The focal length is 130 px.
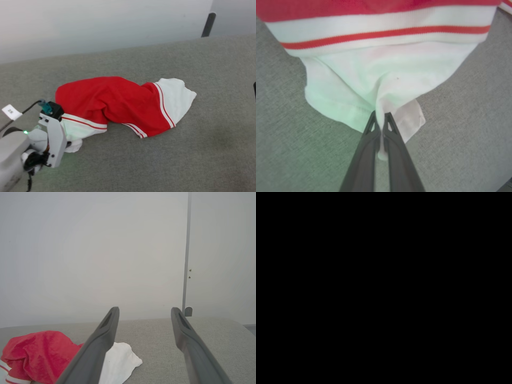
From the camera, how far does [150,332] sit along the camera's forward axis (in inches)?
17.00

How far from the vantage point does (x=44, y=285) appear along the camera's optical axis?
2.231 ft

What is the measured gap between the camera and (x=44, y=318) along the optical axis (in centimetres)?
75.9

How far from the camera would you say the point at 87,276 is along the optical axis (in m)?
0.65

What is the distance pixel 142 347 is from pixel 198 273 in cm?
48.8

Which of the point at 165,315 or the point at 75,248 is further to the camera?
the point at 165,315

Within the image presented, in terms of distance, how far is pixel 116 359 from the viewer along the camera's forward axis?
324 mm

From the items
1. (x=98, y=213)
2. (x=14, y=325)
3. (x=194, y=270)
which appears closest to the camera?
(x=98, y=213)

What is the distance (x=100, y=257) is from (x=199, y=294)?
0.55m

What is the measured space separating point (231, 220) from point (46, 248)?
31.88 inches

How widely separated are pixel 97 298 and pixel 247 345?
61.7cm

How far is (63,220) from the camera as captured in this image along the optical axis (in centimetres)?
54.7

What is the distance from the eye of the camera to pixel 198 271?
64.2cm

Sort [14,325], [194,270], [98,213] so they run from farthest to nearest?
1. [14,325]
2. [194,270]
3. [98,213]

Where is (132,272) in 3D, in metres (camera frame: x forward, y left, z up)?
(0.619, -0.022, 0.071)

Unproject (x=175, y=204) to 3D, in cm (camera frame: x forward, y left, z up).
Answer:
(48.4, -18.1, 32.1)

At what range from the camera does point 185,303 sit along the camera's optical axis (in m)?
0.72

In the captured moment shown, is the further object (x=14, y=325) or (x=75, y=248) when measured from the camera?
(x=14, y=325)

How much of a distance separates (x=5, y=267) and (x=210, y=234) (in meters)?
0.95

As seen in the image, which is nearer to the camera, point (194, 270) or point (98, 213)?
point (98, 213)

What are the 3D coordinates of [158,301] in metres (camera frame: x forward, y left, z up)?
(0.669, -0.157, -0.067)

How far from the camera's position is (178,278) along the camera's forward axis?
61.0 centimetres

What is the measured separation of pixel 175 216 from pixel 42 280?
66.5 cm
